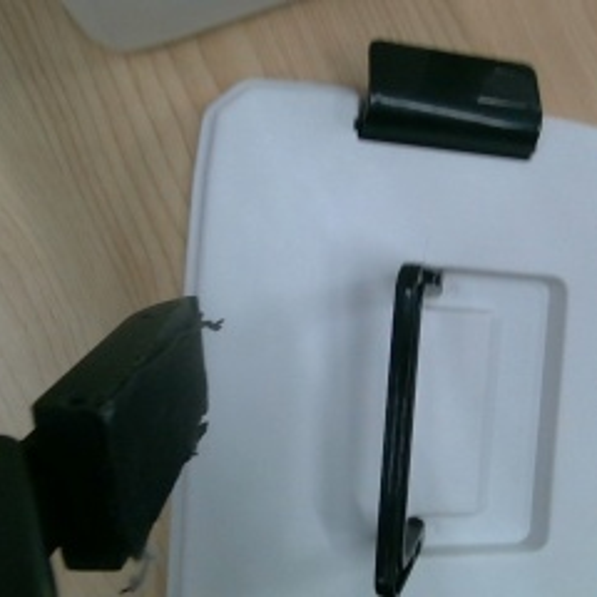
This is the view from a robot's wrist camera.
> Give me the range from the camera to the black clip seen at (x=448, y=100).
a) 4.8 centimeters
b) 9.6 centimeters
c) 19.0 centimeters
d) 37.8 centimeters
c)
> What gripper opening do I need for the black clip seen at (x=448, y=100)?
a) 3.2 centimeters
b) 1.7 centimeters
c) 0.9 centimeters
a)
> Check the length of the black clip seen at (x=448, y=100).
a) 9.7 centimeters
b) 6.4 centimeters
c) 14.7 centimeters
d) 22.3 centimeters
b)
